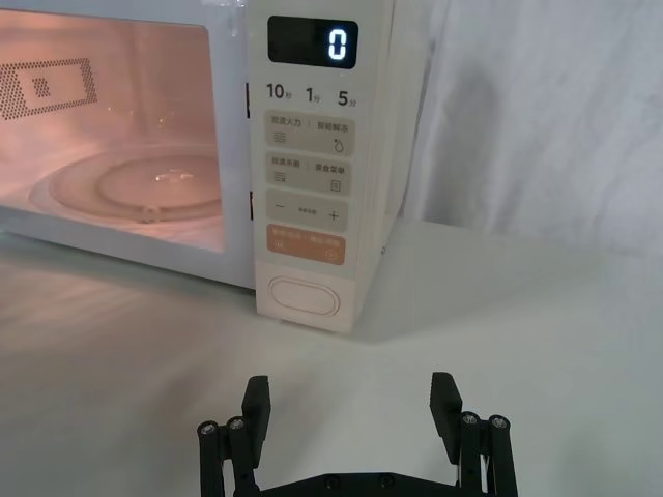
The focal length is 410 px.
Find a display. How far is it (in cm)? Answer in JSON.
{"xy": [300, 40], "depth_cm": 22.9}
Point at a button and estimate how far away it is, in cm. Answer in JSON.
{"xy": [293, 294], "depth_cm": 31.9}
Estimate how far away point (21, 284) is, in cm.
37.1
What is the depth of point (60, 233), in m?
0.400
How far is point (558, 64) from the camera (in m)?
0.492
